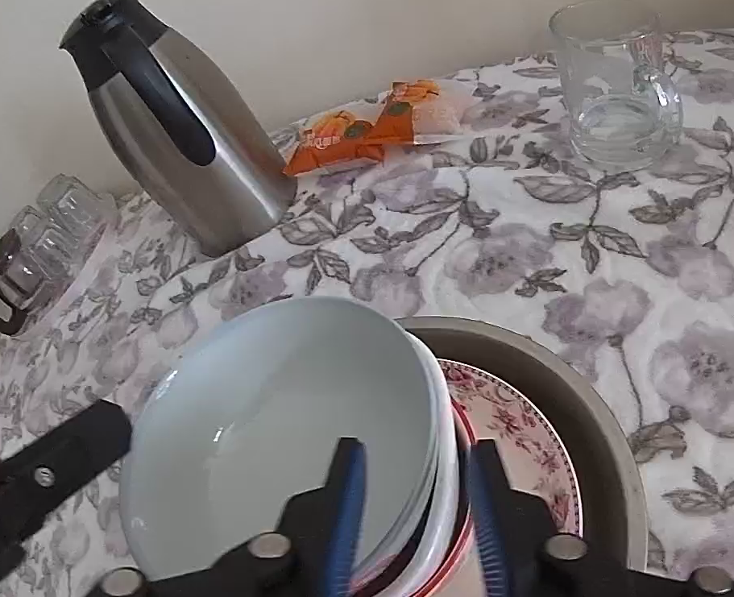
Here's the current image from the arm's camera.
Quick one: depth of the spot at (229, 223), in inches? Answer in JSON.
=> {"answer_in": 17.8}
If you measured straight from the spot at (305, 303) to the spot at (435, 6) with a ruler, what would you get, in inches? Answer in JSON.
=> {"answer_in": 18.0}
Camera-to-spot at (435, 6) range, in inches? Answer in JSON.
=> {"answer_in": 19.0}
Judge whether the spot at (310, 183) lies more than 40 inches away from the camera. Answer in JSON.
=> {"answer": false}
